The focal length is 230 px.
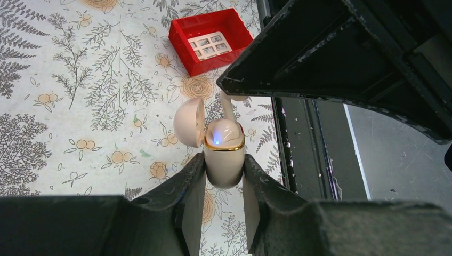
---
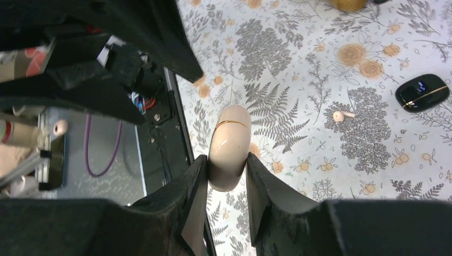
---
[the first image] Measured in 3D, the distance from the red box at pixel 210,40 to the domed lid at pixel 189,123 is 24.8 centimeters.
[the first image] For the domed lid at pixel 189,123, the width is 1.6 centimeters.
